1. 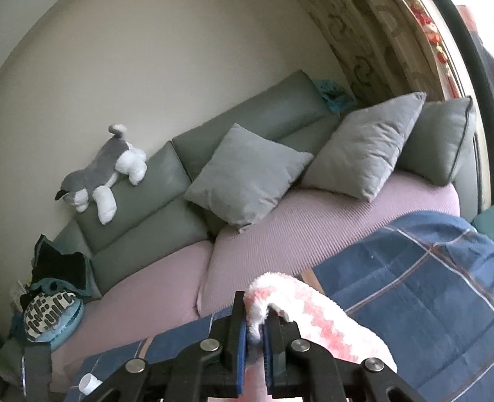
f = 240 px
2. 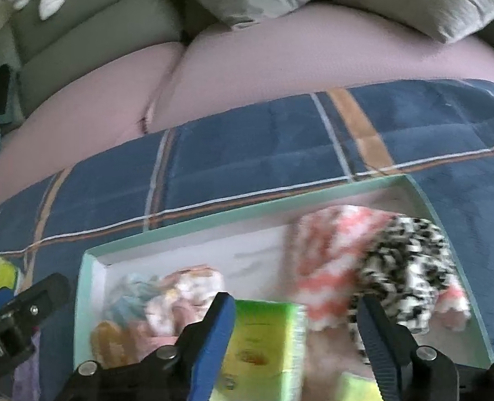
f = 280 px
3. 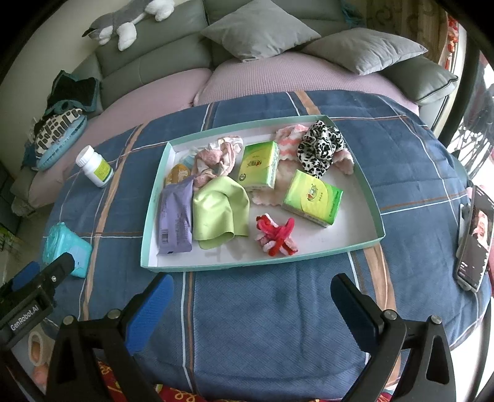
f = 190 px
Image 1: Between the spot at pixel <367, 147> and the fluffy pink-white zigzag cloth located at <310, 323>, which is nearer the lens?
the fluffy pink-white zigzag cloth located at <310, 323>
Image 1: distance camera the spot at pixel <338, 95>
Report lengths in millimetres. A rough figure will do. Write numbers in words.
one thousand one hundred eighty-two millimetres
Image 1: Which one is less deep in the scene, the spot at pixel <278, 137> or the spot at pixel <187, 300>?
the spot at pixel <187, 300>
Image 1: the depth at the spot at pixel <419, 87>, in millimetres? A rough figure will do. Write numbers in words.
six hundred sixty-two millimetres
